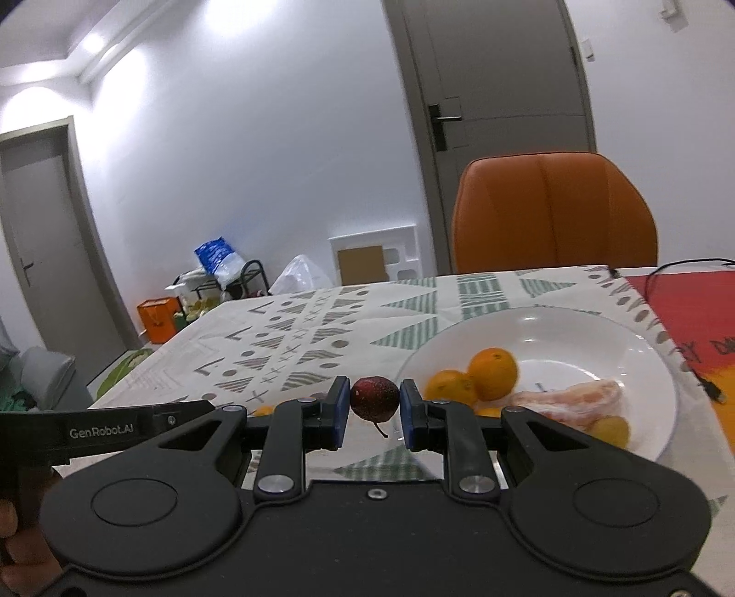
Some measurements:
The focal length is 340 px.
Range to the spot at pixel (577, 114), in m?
1.258 m from the camera.

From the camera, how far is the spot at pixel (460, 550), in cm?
About 4.0 cm from the camera.

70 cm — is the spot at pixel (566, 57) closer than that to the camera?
No

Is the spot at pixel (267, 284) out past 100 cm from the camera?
Yes

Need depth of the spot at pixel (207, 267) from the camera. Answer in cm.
Close to 180.6 cm.

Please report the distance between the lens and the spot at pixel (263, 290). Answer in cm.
201.8 cm.

